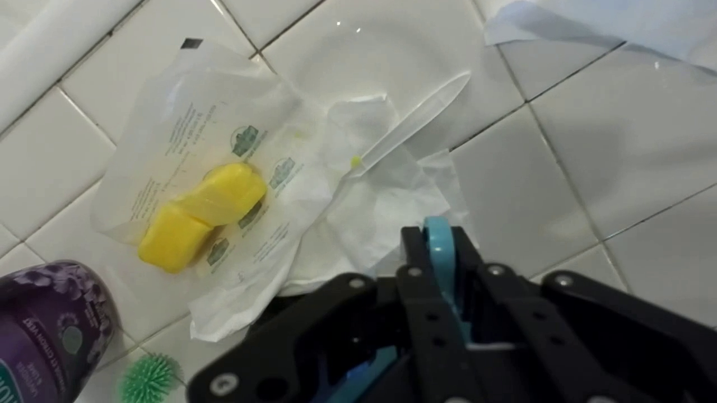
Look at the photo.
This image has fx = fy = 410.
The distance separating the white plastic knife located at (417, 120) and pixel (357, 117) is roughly 3.6 cm.
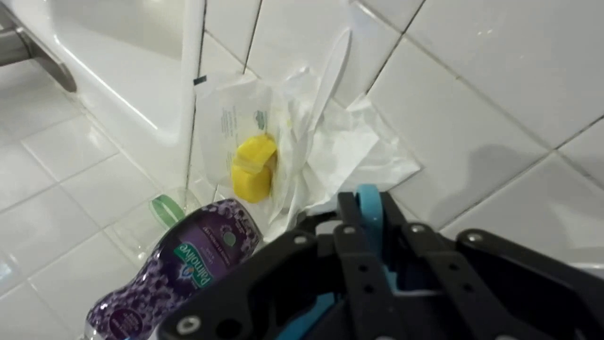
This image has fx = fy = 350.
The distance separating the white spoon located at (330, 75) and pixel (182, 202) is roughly 40.3 cm.
